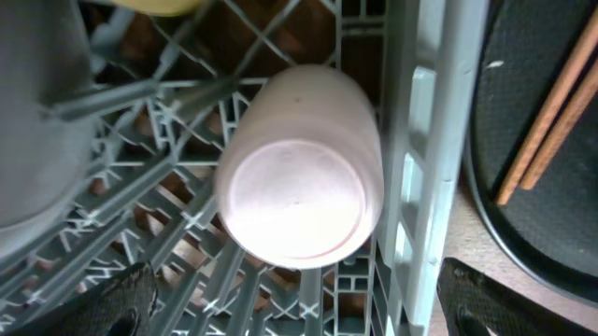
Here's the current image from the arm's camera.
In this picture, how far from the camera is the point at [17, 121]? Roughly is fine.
About 113 millimeters.
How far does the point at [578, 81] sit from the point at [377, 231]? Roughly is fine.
About 154 millimeters.
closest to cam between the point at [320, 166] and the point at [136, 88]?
The point at [320, 166].
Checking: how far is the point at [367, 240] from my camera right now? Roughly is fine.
About 240 millimeters.
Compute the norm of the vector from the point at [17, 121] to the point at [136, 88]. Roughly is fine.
About 72 millimeters.
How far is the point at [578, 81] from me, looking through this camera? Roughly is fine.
About 182 millimeters.
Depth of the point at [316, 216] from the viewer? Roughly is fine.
About 98 millimeters.
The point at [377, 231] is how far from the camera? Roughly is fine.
About 218 millimeters.
